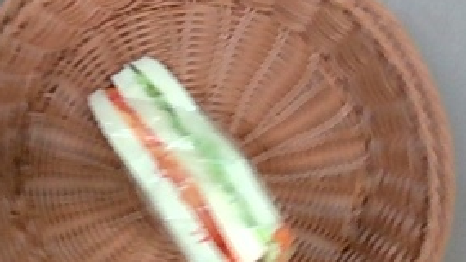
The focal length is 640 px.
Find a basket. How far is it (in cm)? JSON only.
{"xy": [35, 246], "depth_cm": 41.2}
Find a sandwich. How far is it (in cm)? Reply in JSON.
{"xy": [187, 174], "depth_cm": 31.0}
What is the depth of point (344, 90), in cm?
38.1
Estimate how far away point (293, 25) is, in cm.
37.4
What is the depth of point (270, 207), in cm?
30.1
